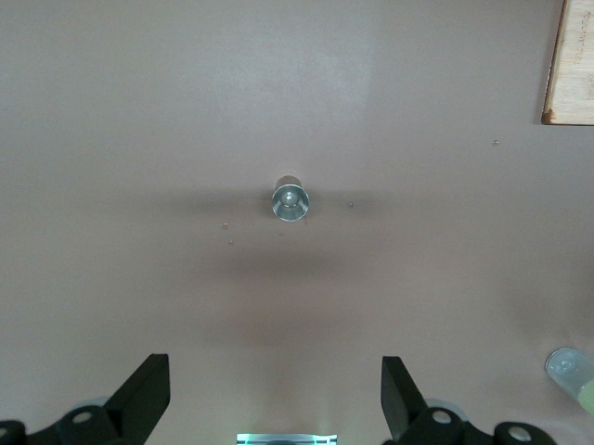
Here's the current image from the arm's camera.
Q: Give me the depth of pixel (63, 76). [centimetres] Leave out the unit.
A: 51
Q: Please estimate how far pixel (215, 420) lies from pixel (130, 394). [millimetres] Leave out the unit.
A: 656
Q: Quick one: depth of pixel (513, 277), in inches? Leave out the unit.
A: 25
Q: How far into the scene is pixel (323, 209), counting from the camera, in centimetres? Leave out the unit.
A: 58
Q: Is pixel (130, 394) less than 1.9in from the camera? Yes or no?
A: no
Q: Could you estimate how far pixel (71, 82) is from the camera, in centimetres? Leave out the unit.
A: 51
